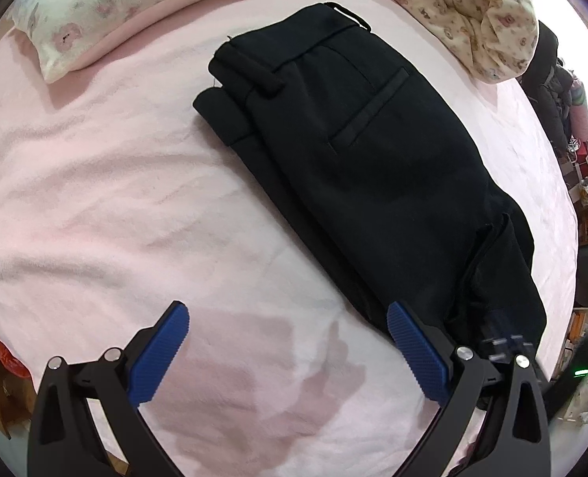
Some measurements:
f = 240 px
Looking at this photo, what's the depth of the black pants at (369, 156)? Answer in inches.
6.5 in.

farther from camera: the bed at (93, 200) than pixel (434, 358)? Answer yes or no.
Yes.

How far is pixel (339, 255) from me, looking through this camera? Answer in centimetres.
18.5 cm.

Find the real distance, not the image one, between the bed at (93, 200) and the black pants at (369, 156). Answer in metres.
0.210 m.

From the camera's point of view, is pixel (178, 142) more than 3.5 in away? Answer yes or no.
Yes.

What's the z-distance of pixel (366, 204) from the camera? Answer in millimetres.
171 mm.

